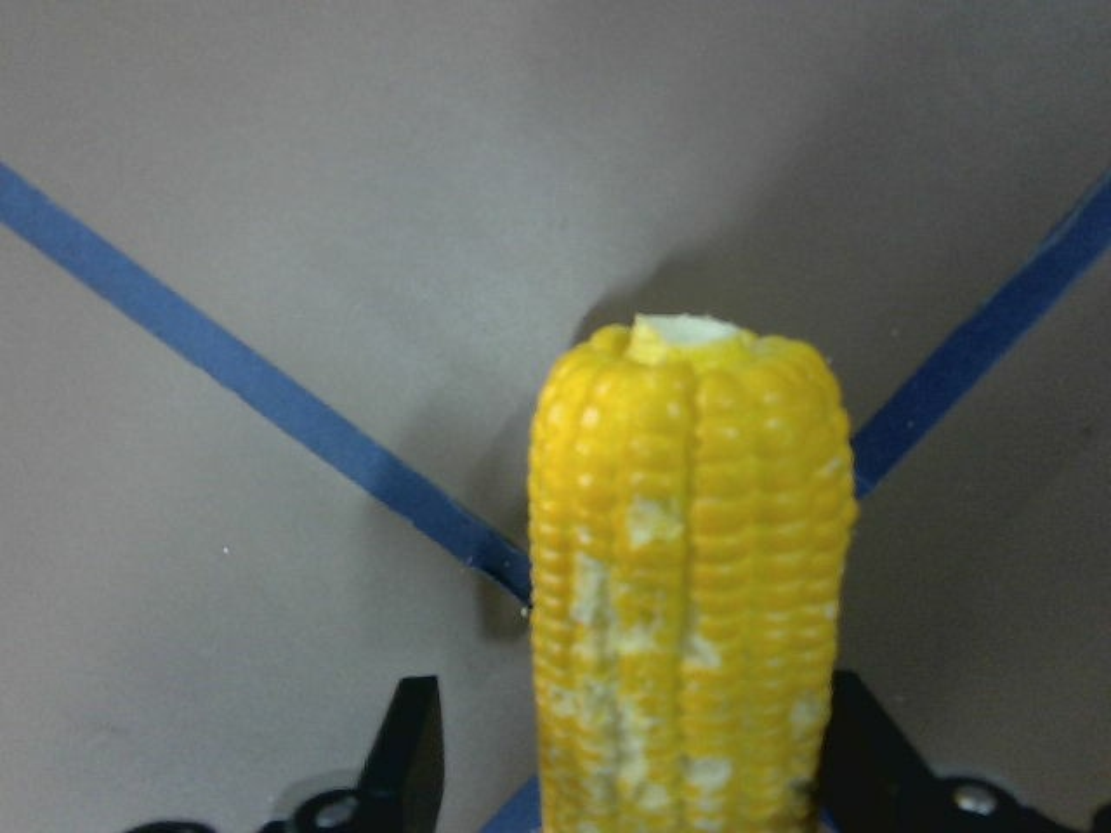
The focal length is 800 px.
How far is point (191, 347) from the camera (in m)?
0.158
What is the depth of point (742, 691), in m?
0.117
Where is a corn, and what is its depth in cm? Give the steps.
Pixel: (691, 507)
Opposite edges: (533, 574), (841, 574)
Size in pixels = 841 − 533 = 308 px
True size ≈ 4.6 cm
Distance from the camera = focal length × true size ÷ size in pixels = 800 × 4.6 ÷ 308 = 11.9 cm
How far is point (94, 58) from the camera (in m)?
0.144
